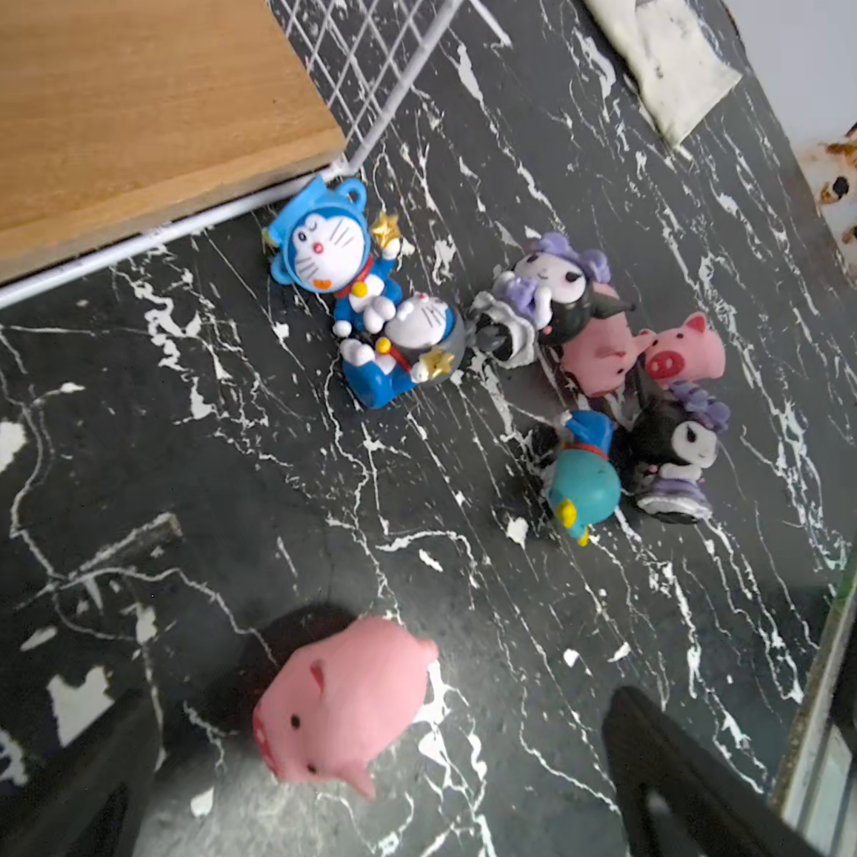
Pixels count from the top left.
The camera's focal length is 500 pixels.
1. check: width of the pink pig at [344, 698] < 2 centimeters? (yes/no)
No
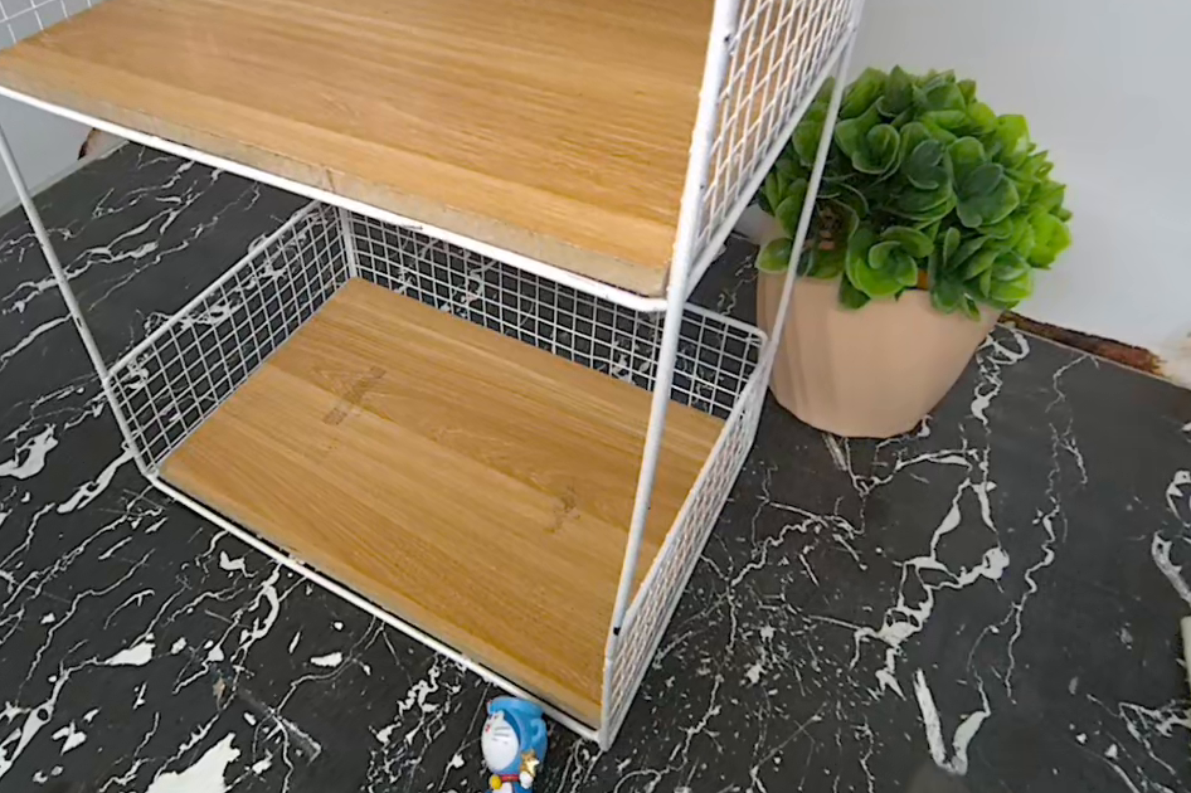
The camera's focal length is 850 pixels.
2. check: width of the potted plant < 4.3 centimeters? (yes/no)
No
